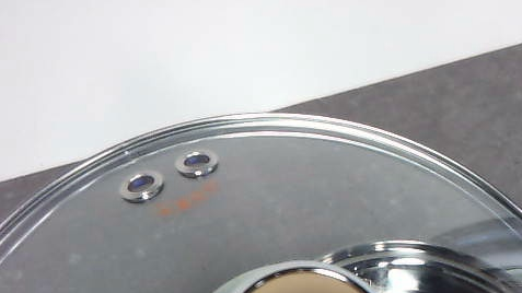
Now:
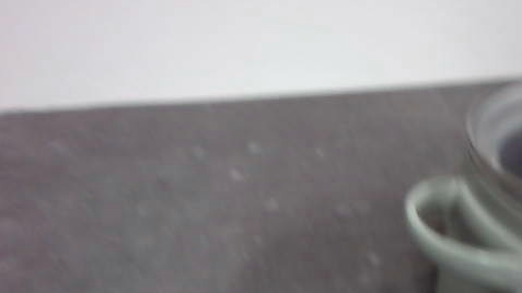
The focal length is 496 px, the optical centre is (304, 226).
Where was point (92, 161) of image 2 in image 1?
out of view
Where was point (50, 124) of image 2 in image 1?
out of view
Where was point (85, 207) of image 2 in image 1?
out of view
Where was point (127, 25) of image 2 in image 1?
out of view
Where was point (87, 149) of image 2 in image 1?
out of view
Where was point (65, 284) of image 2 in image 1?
out of view
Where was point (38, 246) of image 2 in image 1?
out of view
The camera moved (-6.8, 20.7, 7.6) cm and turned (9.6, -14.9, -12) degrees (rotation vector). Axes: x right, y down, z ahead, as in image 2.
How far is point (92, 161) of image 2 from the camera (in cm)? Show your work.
Match in image 1: out of view, so can't triangulate
Depth ≈ 59.1 cm
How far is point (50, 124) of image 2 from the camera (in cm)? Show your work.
Match in image 1: out of view, so can't triangulate
Depth ≈ 71.3 cm
